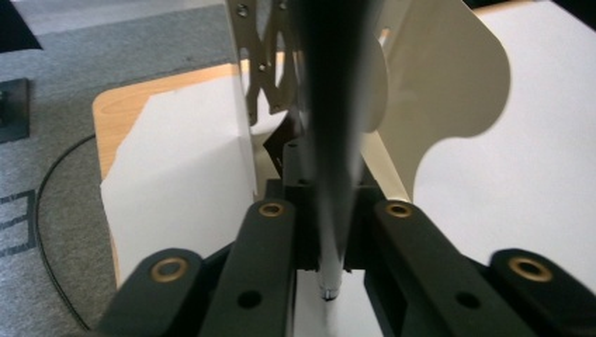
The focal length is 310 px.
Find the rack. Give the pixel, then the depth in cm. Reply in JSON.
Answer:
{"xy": [436, 84], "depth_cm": 25.2}

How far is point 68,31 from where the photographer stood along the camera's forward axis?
136.5 centimetres

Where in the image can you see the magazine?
(331, 139)

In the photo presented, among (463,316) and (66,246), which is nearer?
(463,316)

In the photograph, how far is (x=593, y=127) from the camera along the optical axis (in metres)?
0.398

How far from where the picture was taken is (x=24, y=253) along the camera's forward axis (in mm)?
891

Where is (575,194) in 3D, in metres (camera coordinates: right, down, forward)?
(0.312, 0.029, 0.340)

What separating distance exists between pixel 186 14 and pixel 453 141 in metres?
1.524

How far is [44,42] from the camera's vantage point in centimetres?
131.6

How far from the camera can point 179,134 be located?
1.129 feet

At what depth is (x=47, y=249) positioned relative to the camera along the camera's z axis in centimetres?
90.2

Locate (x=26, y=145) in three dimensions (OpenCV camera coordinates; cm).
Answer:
(-95.8, -8.3, 106.5)

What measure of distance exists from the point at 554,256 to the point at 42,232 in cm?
121.4

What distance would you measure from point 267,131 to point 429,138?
170 mm

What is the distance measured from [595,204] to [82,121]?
1405mm

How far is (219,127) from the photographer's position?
35.5 centimetres

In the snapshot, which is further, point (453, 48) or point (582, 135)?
point (582, 135)

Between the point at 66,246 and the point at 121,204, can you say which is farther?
the point at 66,246

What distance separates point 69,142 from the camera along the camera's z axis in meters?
1.083
